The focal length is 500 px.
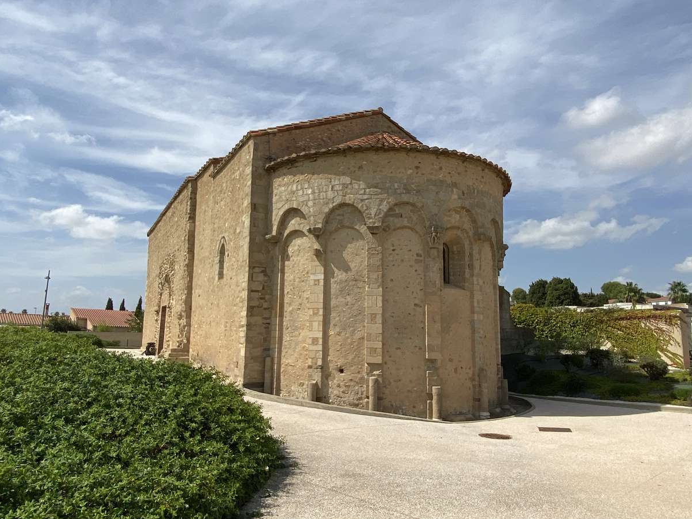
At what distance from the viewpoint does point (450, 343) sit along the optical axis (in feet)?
43.6

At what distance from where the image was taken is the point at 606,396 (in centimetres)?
1588

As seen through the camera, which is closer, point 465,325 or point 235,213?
point 465,325

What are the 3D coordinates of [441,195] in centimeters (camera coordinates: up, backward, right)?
(177, -1358, 261)

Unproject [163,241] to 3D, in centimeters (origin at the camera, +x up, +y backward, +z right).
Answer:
(107, -2901, -1070)

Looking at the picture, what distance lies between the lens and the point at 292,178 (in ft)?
47.4

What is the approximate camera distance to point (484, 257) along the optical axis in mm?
14737

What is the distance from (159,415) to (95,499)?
77.0 inches

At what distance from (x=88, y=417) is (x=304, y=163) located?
32.1ft

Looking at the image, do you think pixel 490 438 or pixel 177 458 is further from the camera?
pixel 490 438

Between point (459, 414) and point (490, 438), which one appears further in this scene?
point (459, 414)

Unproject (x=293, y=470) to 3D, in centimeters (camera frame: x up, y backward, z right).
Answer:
(-282, -663, -70)

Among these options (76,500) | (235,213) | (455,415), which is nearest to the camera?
(76,500)

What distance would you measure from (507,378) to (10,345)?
16.7 metres

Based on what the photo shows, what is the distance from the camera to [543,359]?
69.2 feet

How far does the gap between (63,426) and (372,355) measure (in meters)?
8.12

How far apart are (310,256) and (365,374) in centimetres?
354

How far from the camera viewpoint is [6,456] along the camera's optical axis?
4.56m

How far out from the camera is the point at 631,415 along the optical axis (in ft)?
43.4

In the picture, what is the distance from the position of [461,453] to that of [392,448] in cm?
115

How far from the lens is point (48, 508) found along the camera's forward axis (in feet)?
12.5

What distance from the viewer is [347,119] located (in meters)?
16.8

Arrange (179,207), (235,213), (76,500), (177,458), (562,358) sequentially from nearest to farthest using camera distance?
(76,500)
(177,458)
(235,213)
(562,358)
(179,207)
